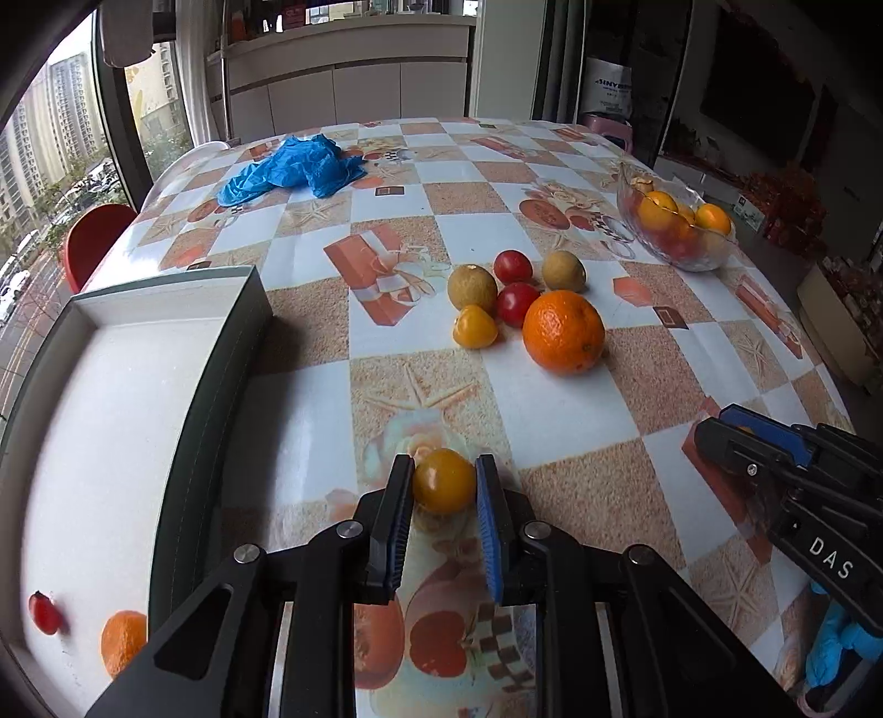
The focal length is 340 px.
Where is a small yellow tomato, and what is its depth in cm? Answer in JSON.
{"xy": [443, 479], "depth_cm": 10.7}
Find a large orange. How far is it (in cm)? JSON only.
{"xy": [563, 333], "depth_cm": 13.6}
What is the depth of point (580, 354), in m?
0.14
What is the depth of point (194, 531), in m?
0.10
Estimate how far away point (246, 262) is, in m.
0.21
